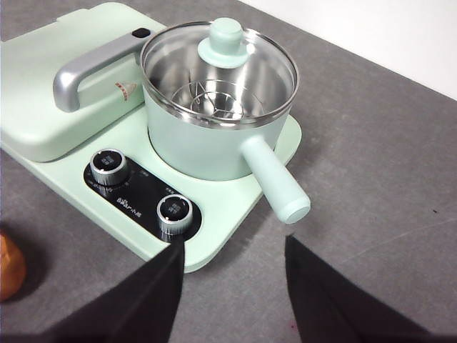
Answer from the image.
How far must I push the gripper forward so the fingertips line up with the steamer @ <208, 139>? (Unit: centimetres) 18 centimetres
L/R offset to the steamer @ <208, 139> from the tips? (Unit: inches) left 1 inch
